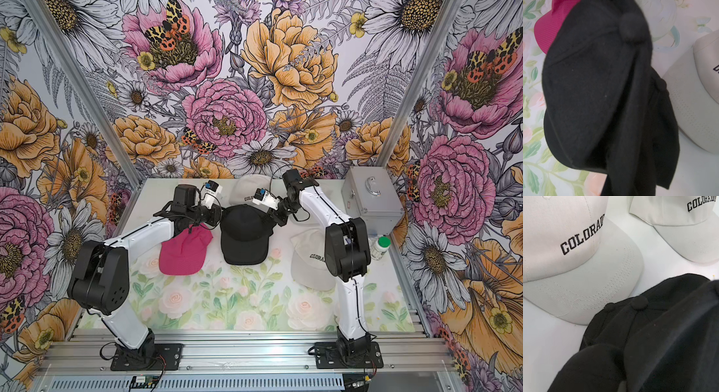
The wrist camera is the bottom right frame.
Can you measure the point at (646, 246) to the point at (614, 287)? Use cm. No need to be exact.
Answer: 11 cm
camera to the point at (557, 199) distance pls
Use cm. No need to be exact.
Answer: 21 cm
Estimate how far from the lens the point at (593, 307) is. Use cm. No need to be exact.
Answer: 26 cm
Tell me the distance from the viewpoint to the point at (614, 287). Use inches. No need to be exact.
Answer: 11 in
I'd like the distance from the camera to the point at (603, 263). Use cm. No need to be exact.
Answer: 29 cm
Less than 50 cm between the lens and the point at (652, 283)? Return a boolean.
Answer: True
